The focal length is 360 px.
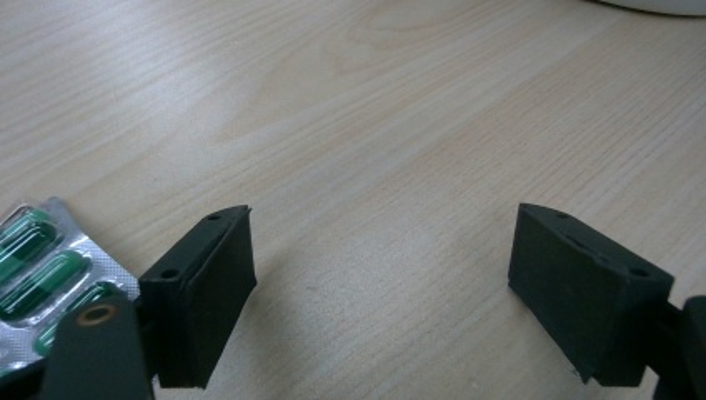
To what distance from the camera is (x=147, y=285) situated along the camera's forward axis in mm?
61

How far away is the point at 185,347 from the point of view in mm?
64

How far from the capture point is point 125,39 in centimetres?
17.8

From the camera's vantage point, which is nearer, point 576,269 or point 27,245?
point 576,269

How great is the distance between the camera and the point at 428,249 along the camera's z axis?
114mm

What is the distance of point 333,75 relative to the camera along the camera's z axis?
0.511 ft

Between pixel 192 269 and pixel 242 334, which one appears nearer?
pixel 192 269

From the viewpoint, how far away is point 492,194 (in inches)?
4.81

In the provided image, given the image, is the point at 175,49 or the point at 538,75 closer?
the point at 538,75

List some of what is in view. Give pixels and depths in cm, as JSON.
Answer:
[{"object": "pack", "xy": [42, 265], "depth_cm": 10.5}]

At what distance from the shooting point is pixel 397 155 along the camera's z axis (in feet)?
0.436

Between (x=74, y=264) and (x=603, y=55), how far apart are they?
8.28 inches

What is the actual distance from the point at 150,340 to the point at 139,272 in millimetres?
63

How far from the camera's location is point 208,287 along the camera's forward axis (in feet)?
0.229

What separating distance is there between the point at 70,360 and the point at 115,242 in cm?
8.1

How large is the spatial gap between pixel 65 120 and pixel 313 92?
4.17 inches

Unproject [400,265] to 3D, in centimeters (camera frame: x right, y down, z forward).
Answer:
(1.5, 2.0, 11.2)

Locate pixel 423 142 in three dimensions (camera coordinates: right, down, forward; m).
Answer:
(0.026, -0.022, 0.135)
